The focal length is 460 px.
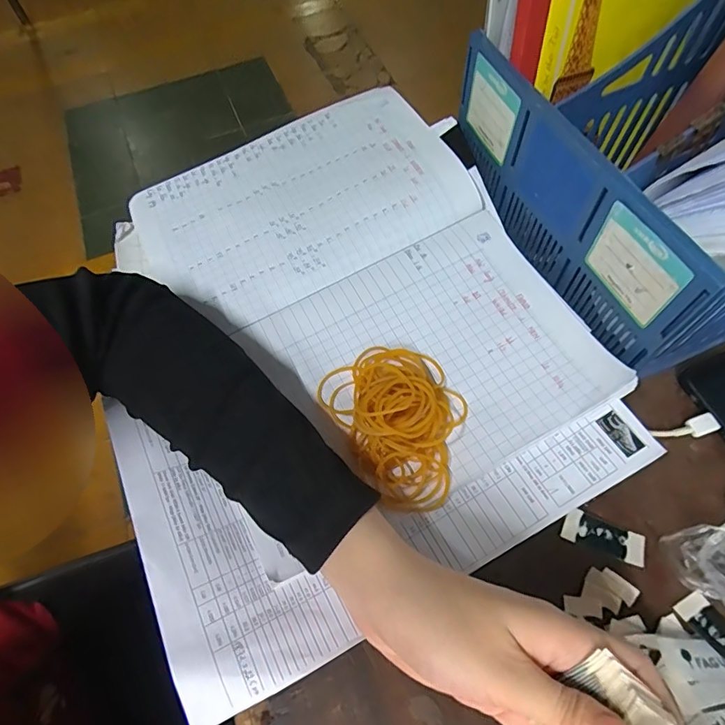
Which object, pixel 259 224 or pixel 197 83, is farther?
pixel 197 83

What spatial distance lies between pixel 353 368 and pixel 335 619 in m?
0.150

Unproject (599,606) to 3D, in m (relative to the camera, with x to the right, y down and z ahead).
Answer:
(0.135, 0.139, 0.264)

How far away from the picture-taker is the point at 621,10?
30.4 cm

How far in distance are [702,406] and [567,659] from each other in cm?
20.7

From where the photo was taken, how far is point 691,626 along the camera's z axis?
26.0cm

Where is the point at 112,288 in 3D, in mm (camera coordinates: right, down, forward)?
(-151, -45, 280)

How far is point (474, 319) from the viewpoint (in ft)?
1.055

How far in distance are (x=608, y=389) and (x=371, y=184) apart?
22.2 cm

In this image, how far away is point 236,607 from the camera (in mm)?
249

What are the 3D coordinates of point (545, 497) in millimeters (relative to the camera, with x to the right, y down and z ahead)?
(109, 81, 276)

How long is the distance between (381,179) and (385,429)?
0.644 feet

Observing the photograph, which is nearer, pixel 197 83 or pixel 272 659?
pixel 272 659

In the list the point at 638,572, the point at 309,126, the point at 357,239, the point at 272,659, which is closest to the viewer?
the point at 272,659

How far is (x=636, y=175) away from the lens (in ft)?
0.858

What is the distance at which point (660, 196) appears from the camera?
0.264 m

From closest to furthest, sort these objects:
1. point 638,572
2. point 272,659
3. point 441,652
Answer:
1. point 441,652
2. point 272,659
3. point 638,572

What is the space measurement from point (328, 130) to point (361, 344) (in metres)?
0.197

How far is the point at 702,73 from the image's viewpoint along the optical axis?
0.938 feet

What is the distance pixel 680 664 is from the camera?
0.242m

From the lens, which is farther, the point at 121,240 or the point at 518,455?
the point at 121,240

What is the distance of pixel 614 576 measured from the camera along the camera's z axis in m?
0.268
